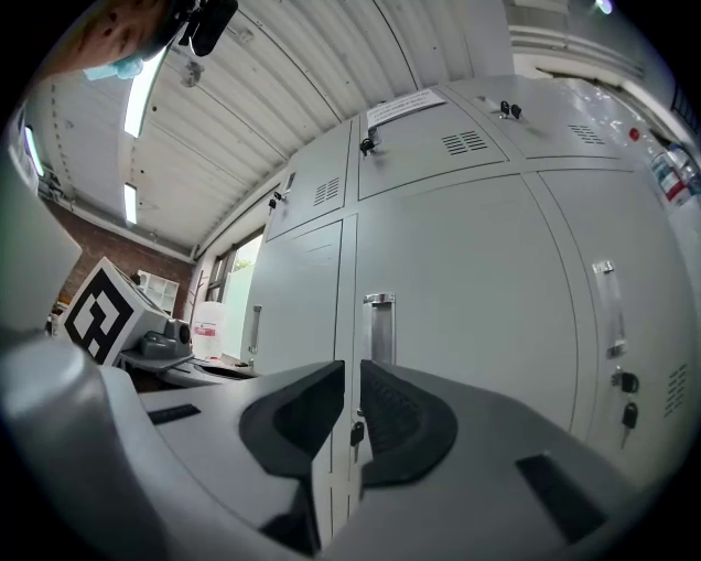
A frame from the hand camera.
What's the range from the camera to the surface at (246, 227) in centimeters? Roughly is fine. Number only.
226
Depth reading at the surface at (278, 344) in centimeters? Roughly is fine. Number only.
28
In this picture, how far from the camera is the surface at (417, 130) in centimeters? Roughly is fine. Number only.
26
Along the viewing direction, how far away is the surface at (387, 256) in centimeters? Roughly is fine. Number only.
22
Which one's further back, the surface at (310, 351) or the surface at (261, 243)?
surface at (261, 243)
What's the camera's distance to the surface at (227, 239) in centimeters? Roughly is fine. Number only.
256
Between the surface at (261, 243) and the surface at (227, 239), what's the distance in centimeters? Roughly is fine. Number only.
295
